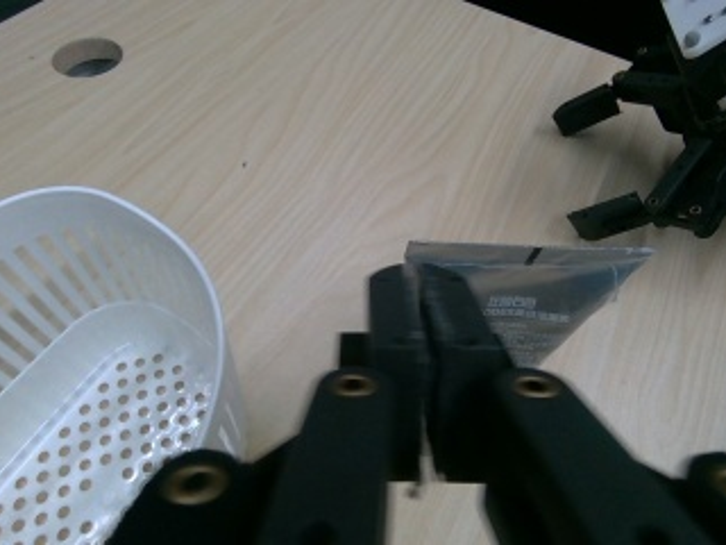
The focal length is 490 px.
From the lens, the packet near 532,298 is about 4.6 inches away.
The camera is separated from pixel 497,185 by 12.9 inches.
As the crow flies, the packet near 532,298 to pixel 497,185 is 8.8 inches.
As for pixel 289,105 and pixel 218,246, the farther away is pixel 289,105.
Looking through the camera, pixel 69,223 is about 7.0 inches away.
